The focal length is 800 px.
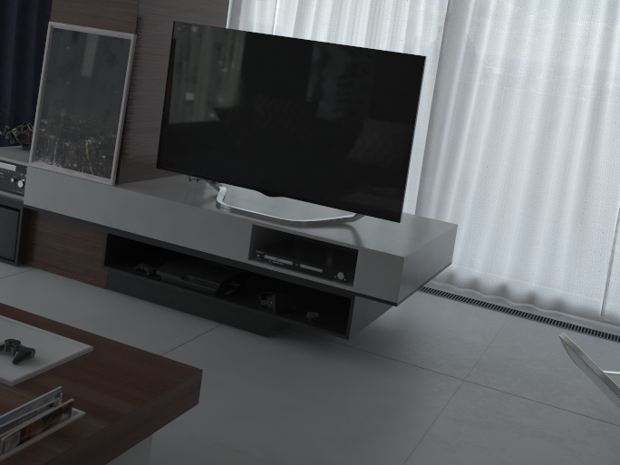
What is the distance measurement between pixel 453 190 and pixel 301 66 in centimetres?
155

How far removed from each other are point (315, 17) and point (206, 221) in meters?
1.87

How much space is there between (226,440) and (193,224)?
1.15 m

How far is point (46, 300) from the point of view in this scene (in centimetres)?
361

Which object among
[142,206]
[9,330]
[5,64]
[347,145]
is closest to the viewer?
[9,330]

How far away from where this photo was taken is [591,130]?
4196mm

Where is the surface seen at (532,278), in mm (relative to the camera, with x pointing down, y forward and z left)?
(255, 4516, -1245)

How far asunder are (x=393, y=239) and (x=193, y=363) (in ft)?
3.16

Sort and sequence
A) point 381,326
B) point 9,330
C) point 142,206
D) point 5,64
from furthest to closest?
1. point 5,64
2. point 381,326
3. point 142,206
4. point 9,330

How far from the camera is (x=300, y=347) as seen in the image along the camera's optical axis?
137 inches

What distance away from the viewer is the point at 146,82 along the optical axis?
12.3ft

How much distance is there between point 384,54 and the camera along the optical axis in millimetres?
3270

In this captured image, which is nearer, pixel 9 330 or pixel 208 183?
pixel 9 330

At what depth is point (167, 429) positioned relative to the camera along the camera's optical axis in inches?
105

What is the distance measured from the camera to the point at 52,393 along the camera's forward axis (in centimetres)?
190

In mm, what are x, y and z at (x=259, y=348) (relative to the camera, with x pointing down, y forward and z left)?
(475, 3412, 207)

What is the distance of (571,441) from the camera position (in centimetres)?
296

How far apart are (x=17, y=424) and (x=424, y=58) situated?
6.91ft

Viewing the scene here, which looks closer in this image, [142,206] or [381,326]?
[142,206]

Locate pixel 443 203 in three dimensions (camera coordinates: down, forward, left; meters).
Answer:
(-0.17, 4.62, -0.77)

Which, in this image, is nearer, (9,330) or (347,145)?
(9,330)

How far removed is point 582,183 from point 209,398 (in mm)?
2425

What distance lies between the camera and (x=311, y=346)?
351 centimetres
